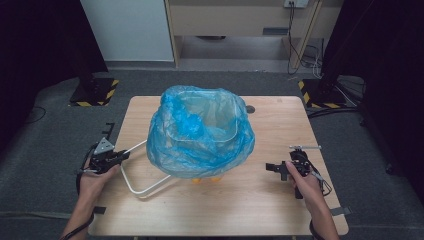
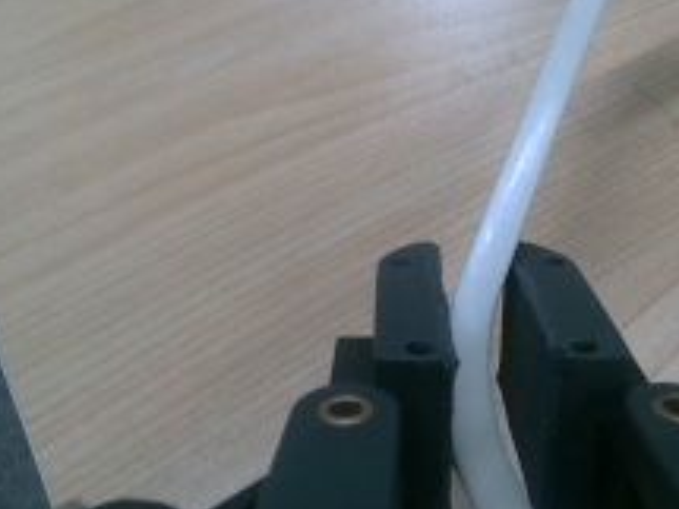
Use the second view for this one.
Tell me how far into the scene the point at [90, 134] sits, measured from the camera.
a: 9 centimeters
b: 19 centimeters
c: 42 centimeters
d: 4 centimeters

b

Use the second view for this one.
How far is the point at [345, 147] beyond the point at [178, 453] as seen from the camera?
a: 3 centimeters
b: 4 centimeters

b

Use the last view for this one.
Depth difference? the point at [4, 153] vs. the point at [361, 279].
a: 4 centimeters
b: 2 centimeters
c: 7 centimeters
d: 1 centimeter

a

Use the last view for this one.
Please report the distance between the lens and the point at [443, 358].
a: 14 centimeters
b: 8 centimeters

b

